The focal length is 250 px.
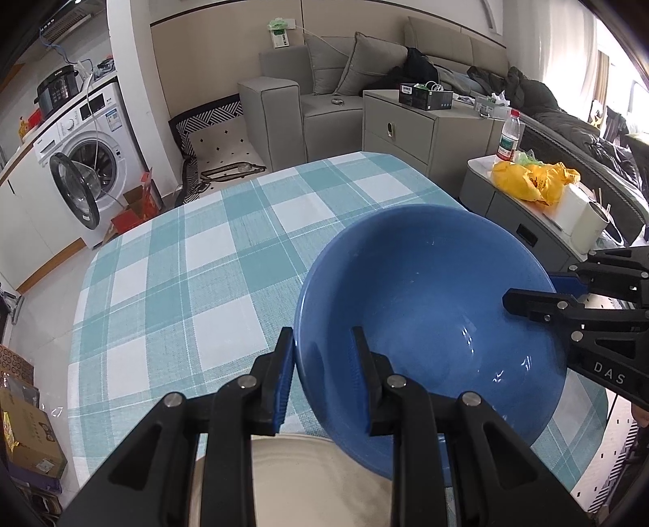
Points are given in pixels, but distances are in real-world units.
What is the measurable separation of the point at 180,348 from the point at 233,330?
7.0cm

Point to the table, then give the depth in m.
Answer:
[182, 283], 0.299 m

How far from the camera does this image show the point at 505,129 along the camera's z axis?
569 millimetres

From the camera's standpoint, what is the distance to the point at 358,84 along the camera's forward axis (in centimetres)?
119.9

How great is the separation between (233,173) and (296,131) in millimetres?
553

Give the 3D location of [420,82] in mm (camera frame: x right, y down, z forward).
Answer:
(597, -1151, 1116)

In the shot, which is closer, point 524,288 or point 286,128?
point 524,288

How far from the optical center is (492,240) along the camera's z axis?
0.152m

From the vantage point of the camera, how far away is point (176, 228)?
1.237 ft

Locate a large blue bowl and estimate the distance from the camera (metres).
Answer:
(426,307), 0.187 metres

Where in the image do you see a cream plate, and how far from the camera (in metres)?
[304,478], 0.147 metres

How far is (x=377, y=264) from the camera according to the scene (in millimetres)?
177

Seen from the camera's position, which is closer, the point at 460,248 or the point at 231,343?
the point at 460,248

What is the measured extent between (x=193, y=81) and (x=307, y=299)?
187.8 cm

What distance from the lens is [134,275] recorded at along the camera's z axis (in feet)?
1.034

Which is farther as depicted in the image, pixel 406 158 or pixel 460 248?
pixel 406 158

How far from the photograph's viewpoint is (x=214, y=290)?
0.290 meters

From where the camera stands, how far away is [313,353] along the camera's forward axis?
0.387 feet

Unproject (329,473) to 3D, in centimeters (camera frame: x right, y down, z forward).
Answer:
(0.6, 16.1, 14.9)

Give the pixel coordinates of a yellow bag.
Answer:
(531, 182)

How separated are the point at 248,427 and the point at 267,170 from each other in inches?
59.14
